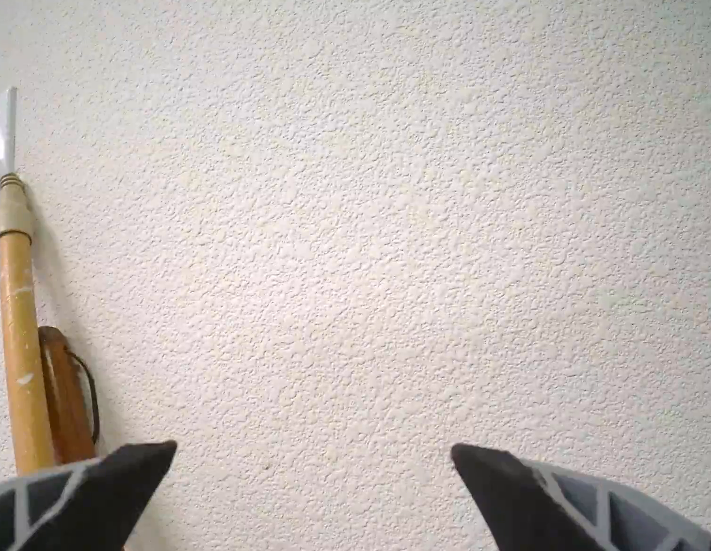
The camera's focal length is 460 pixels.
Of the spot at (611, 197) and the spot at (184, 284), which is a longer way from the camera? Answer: In terms of distance to the camera, between the spot at (611, 197) and the spot at (184, 284) the larger belongs to the spot at (184, 284).
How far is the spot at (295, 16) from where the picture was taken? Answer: The spot at (295, 16) sits 31.5 centimeters from the camera.
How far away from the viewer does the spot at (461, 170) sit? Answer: The depth of the spot at (461, 170) is 27.5 centimeters.
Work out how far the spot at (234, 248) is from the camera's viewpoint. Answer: In this image, the depth of the spot at (234, 248) is roughly 30.2 centimeters.
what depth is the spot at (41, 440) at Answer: The spot at (41, 440) has a depth from the camera of 24.7 centimeters.
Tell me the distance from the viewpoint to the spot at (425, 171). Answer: The spot at (425, 171) lies at roughly 28.0 centimeters from the camera.
